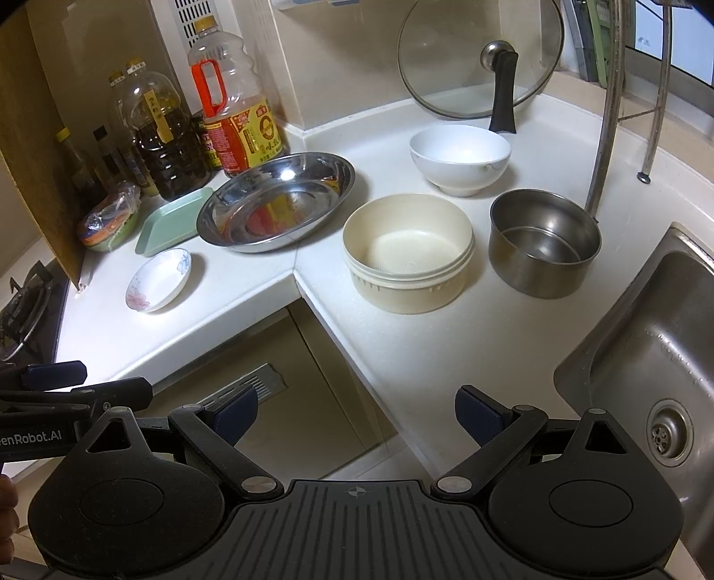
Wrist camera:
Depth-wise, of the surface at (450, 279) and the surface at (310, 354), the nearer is the surface at (450, 279).
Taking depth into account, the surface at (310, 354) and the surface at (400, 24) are 56.6cm apart.
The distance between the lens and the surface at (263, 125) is 47.0cm.
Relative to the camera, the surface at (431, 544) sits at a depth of 4.1cm.
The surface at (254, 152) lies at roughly 48.6cm from the camera.
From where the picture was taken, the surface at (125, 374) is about 30.9cm away.
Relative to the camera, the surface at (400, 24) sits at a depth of 39.7cm.
